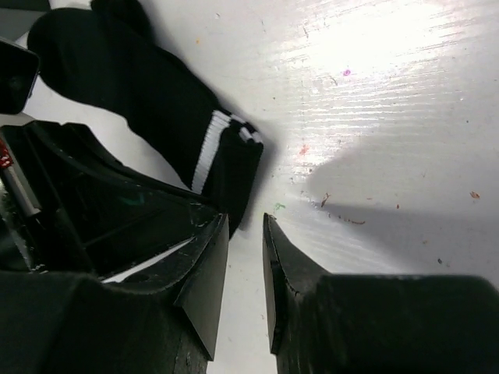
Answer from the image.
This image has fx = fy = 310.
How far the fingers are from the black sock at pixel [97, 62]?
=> 18.3 cm
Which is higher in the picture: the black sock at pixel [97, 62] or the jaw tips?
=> the black sock at pixel [97, 62]
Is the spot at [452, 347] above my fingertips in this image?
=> no
